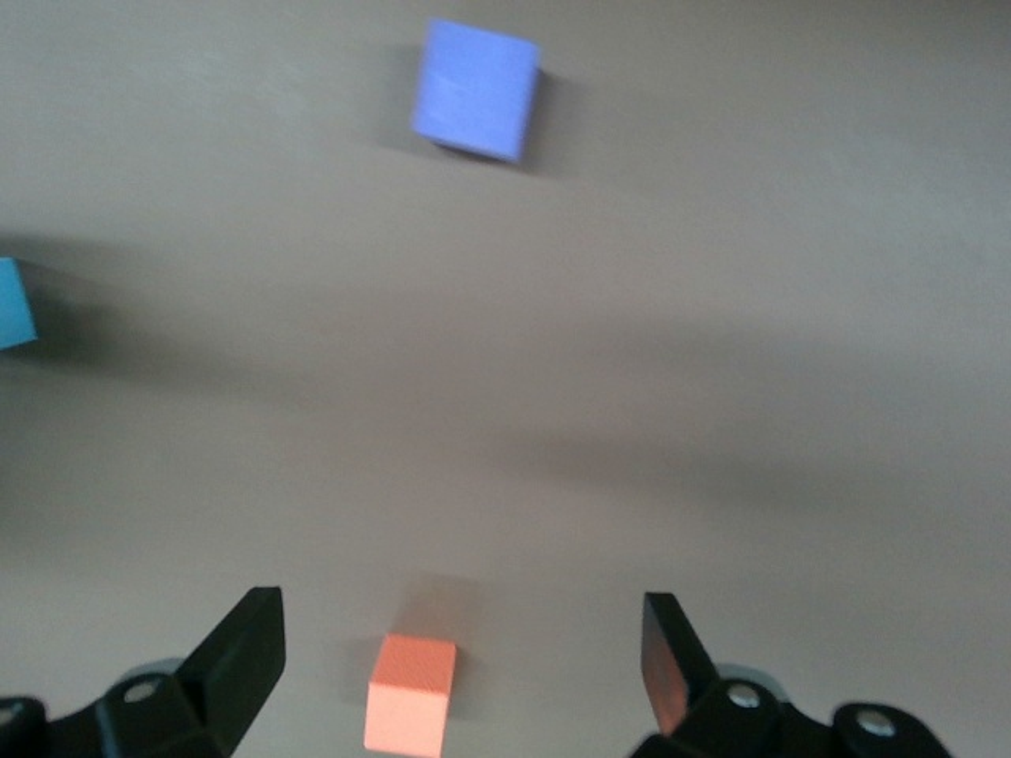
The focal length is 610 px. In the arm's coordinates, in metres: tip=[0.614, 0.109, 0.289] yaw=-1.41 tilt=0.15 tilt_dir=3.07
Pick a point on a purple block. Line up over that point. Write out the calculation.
Purple block: pixel (474, 87)
Spot straight below the gripper: (503, 361)
Offset right in the picture: about -0.012 m
Offset up in the picture: about 0.171 m
Picture right, in the arm's axes = (cos(yaw), sin(yaw)) = (cos(-1.41), sin(-1.41)) = (0.160, -0.987)
Picture up, in the arm's axes = (-sin(yaw), cos(yaw)) = (0.987, 0.160)
Move = offset right * picture right + offset up * picture up = -0.012 * (0.160, -0.987) + 0.171 * (0.987, 0.160) = (0.167, 0.039) m
New position = tip + move = (0.614, 0.109) + (0.167, 0.039) = (0.781, 0.148) m
Length of the move = sqrt(0.167^2 + 0.039^2) = 0.171 m
Lined up to begin with (within 0.02 m)? 0.171 >= 0.02, so no
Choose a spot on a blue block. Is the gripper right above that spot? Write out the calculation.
Blue block: pixel (15, 305)
Spot straight below the gripper: (503, 361)
Offset right in the picture: about -0.345 m
Offset up in the picture: about 0.046 m
Picture right, in the arm's axes = (cos(yaw), sin(yaw)) = (cos(-1.41), sin(-1.41)) = (0.160, -0.987)
Picture up, in the arm's axes = (-sin(yaw), cos(yaw)) = (0.987, 0.160)
Move = offset right * picture right + offset up * picture up = -0.345 * (0.160, -0.987) + 0.046 * (0.987, 0.160) = (-0.010, 0.348) m
New position = tip + move = (0.614, 0.109) + (-0.010, 0.348) = (0.604, 0.457) m
Length of the move = sqrt((-0.010)^2 + 0.348^2) = 0.348 m
Lined up (within 0.02 m)? 0.348 >= 0.02, so no
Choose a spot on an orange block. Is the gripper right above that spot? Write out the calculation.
Orange block: pixel (411, 714)
Spot straight below the gripper: (503, 361)
Offset right in the picture: about -0.074 m
Offset up in the picture: about -0.267 m
Picture right, in the arm's axes = (cos(yaw), sin(yaw)) = (cos(-1.41), sin(-1.41)) = (0.160, -0.987)
Picture up, in the arm's axes = (-sin(yaw), cos(yaw)) = (0.987, 0.160)
Move = offset right * picture right + offset up * picture up = -0.074 * (0.160, -0.987) + (-0.267) * (0.987, 0.160) = (-0.275, 0.030) m
New position = tip + move = (0.614, 0.109) + (-0.275, 0.030) = (0.339, 0.139) m
Length of the move = sqrt((-0.275)^2 + 0.030^2) = 0.277 m
Lined up (within 0.02 m)? 0.277 >= 0.02, so no
